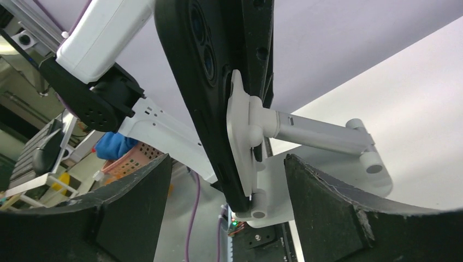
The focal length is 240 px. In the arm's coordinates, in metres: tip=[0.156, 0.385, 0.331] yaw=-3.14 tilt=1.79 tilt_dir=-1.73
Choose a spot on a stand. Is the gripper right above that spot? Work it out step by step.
Stand: pixel (311, 133)
Going straight down, the gripper lands at: (254, 186)
Error right in the image ≈ 0.051 m
Error up in the image ≈ 0.010 m
Image right, in the arm's axes = (cos(yaw), sin(yaw)) = (cos(-3.14), sin(-3.14)) = (-1.000, -0.002)
Image up, in the arm's axes = (-sin(yaw), cos(yaw)) = (0.002, -1.000)
Move = error right × image right + error up × image up = 0.051 × (-1.000, -0.002) + 0.010 × (0.002, -1.000) = (-0.051, -0.010) m
Goal = tip + move = (0.156, 0.385) + (-0.051, -0.010) = (0.105, 0.375) m
Length of the move = √((-0.051)² + (-0.010)²) = 0.052 m
Lined up (within 0.02 m)? 0.052 ≥ 0.02, so no
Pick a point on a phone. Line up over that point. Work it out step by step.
Phone: pixel (202, 71)
Going straight down, the gripper lands at: (254, 186)
Error right in the image ≈ 0.025 m (as if seen from straight overhead; perspective puts the point's pixel left of the landing spot)
Error up in the image ≈ -0.007 m (as if seen from straight overhead; perspective puts the point's pixel above the landing spot)
Image right, in the arm's axes = (cos(yaw), sin(yaw)) = (cos(-3.14), sin(-3.14)) = (-1.000, -0.002)
Image up, in the arm's axes = (-sin(yaw), cos(yaw)) = (0.002, -1.000)
Move = error right × image right + error up × image up = 0.025 × (-1.000, -0.002) + (-0.007) × (0.002, -1.000) = (-0.025, 0.007) m
Goal = tip + move = (0.156, 0.385) + (-0.025, 0.007) = (0.131, 0.392) m
Length of the move = √((-0.025)² + 0.007²) = 0.026 m
Lined up to begin with (within 0.02 m)? 0.026 ≥ 0.02, so no
